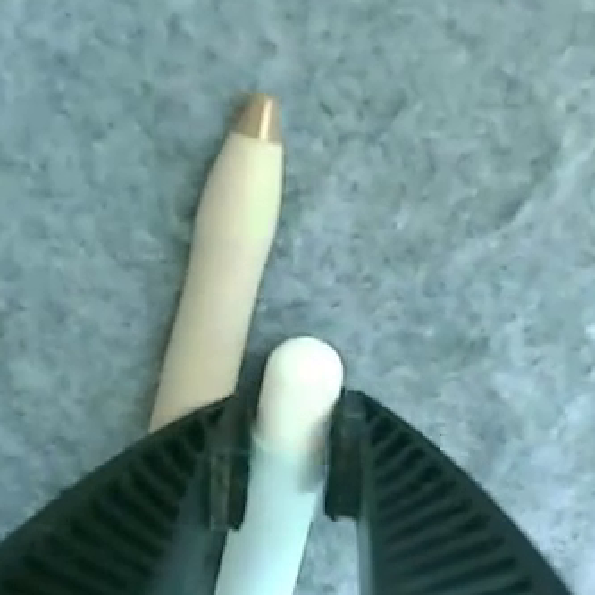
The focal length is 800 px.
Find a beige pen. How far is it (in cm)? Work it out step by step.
Location: (229, 249)
Edge pixels: (194, 408), (264, 94)
Apparent span = √((264 - 194)² + (408 - 94)²) = 322 px
True span ≈ 4.5 cm
Distance = focal length · true span / apparent span = 800 · 4.5 / 322 = 11.2 cm
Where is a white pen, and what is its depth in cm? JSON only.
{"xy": [292, 383], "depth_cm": 11.5}
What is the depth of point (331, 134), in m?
0.11
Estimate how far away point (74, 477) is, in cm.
12.5
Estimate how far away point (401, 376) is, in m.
0.12
